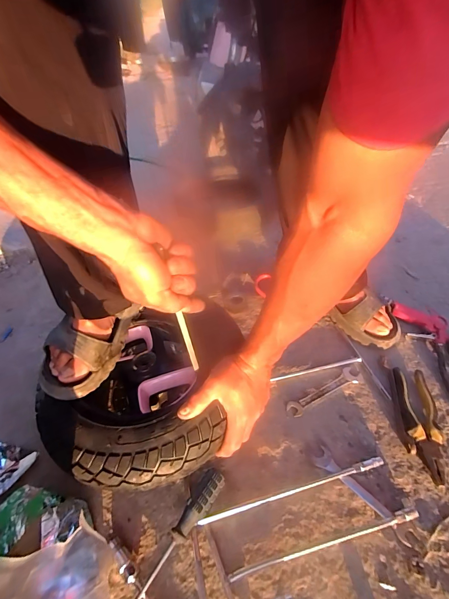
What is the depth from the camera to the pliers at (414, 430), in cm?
52.0
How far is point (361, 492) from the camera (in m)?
0.452
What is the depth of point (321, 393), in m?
0.570
